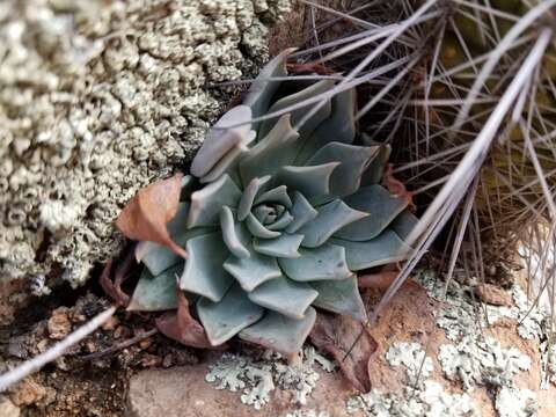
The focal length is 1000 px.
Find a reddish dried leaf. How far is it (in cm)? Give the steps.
Location: (153, 213)
Endpoints: (139, 239), (177, 174)
Size in pixels = √((177 - 139)² + (239 - 174)²) = 75 px
True size ≈ 1.8 cm
Depth = focal length · true size / size in pixels = 1000 · 1.8 / 75 = 24.0 cm
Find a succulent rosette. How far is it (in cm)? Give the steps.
Location: (277, 218)
Endpoints: (207, 338), (353, 90)
Size in pixels = √((353 - 207)² + (338 - 90)²) = 288 px
True size ≈ 7.4 cm
Depth = focal length · true size / size in pixels = 1000 · 7.4 / 288 = 25.7 cm
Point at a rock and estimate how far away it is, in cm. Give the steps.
Location: (492, 294)
Endpoints: (475, 289), (511, 301)
Size in pixels = √((511 - 475)² + (301 - 289)²) = 38 px
True size ≈ 1.1 cm
Depth = focal length · true size / size in pixels = 1000 · 1.1 / 38 = 28.9 cm
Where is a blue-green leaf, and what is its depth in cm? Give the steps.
Location: (373, 250)
Endpoints: (330, 242), (410, 248)
Size in pixels = √((410 - 330)² + (248 - 242)²) = 80 px
True size ≈ 2.1 cm
Depth = focal length · true size / size in pixels = 1000 · 2.1 / 80 = 26.2 cm
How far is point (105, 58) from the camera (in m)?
0.227
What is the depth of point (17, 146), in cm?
21.9
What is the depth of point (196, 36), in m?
0.245
